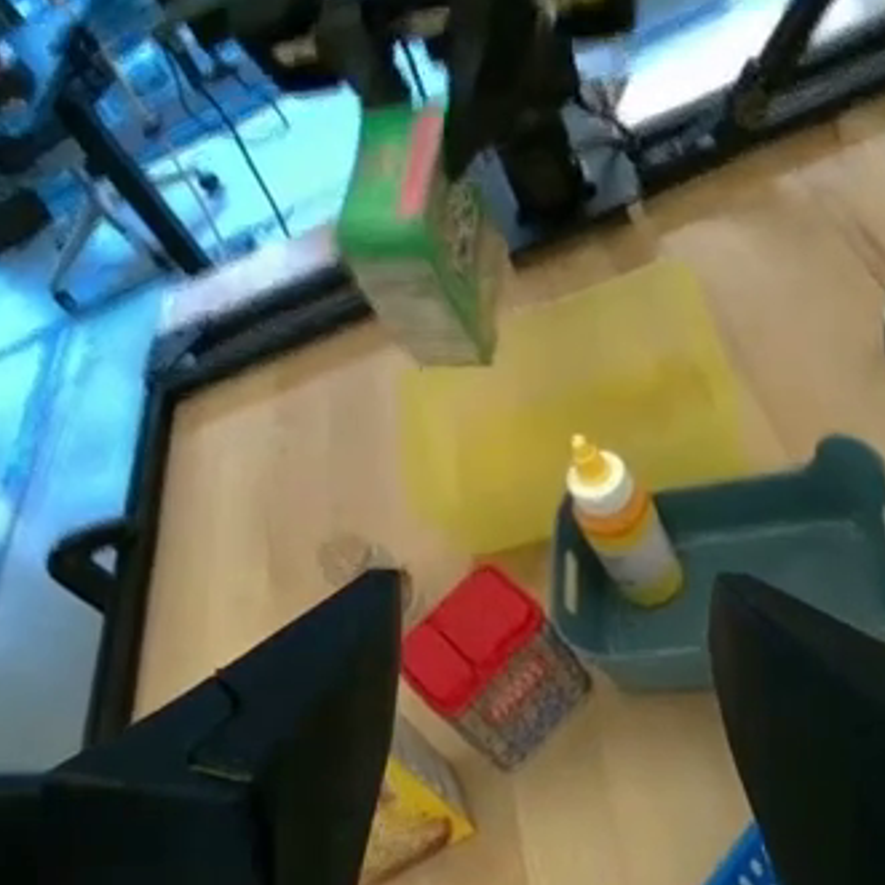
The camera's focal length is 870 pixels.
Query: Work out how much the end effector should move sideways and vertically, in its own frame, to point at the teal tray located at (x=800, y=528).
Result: right: 15.5 centimetres, down: 12.8 centimetres
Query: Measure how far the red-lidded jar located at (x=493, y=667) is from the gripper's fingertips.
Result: 27.6 centimetres
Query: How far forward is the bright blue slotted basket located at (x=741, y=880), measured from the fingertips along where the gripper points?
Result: 14.8 centimetres
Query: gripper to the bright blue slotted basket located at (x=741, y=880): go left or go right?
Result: right
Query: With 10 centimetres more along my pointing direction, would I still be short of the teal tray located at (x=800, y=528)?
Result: yes
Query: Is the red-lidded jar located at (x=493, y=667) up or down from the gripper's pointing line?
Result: down
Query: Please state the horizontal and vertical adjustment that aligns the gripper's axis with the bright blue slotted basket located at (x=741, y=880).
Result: right: 8.8 centimetres, down: 19.9 centimetres
